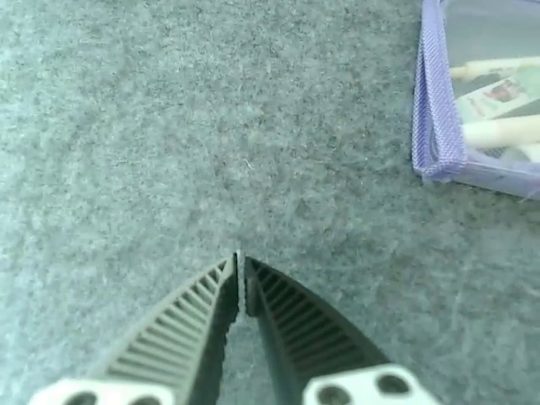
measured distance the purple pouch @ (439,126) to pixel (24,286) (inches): 7
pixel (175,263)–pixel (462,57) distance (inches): 7
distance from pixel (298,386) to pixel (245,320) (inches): 3
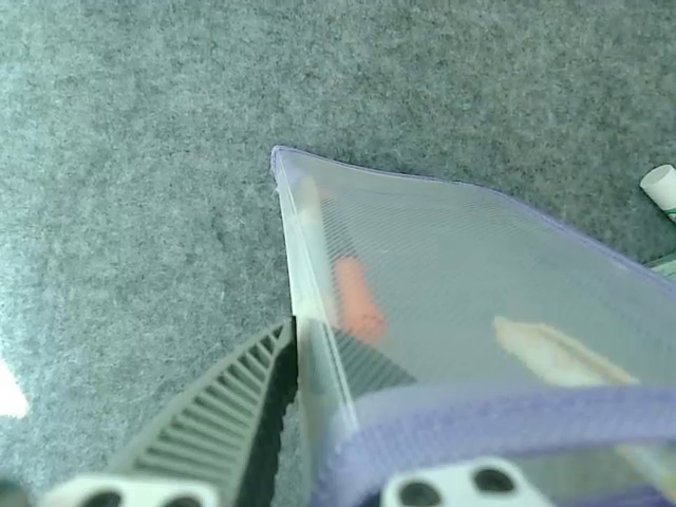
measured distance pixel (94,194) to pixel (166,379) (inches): 4
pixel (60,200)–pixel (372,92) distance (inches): 7
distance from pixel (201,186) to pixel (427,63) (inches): 6
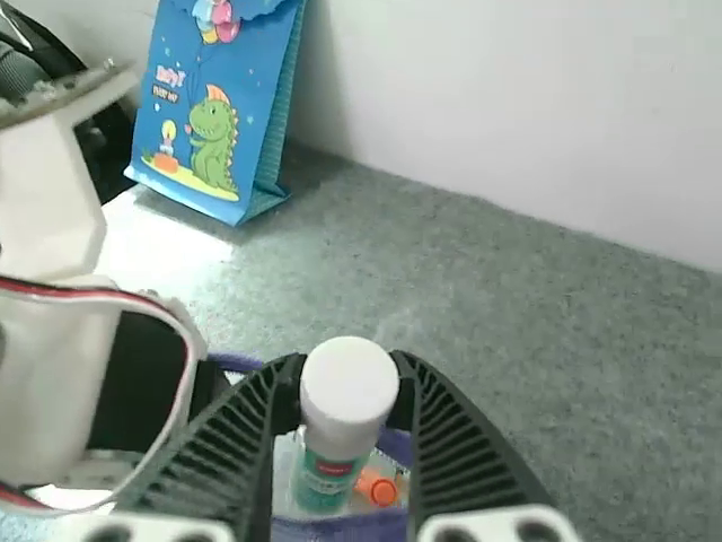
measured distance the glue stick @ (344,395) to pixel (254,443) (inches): 1
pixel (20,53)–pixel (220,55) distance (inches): 16
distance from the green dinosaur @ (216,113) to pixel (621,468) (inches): 20
